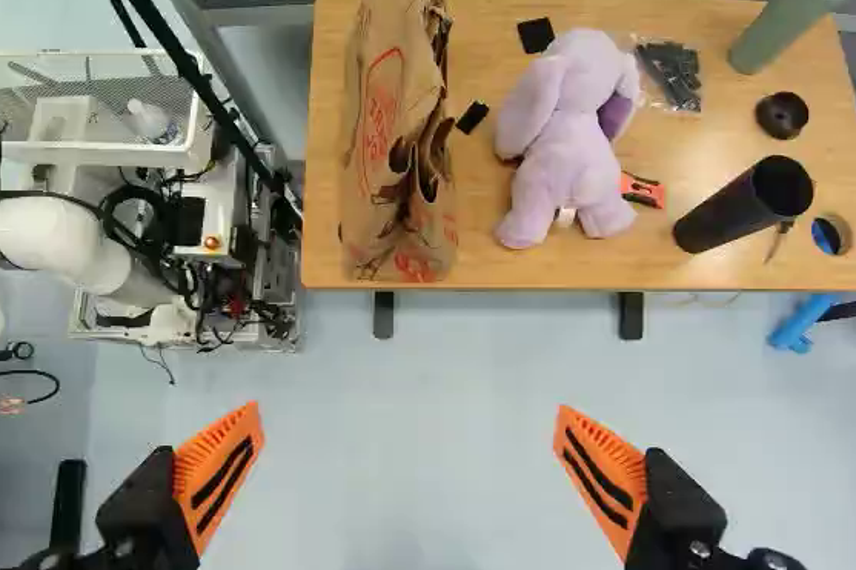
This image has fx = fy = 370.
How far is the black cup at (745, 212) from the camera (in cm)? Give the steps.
Actual size ≈ 7.4 cm
Opposite edges: (726, 186), (758, 230)
Size in the image = √((758 - 726)² + (230 - 186)²) = 54 px
Distance from the camera = focal length · actual size / size in the image = 370 · 7.4 / 54 = 50.7 cm
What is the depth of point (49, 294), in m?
1.395
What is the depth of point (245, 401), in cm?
130.6
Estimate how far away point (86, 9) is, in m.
1.549
